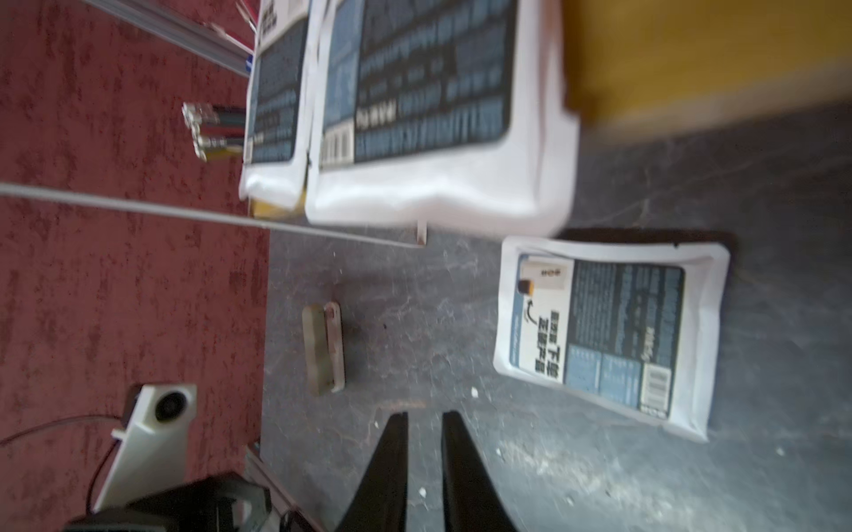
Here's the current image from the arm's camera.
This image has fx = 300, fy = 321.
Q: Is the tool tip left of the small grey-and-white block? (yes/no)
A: No
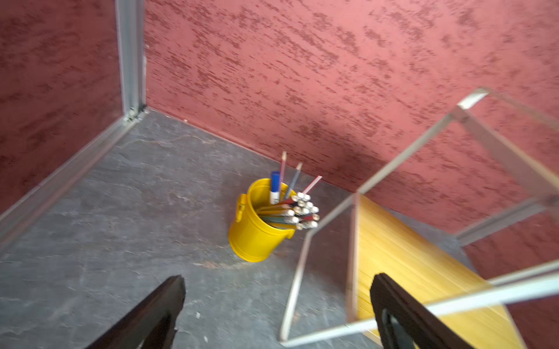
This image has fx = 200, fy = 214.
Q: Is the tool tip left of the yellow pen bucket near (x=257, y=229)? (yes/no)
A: No
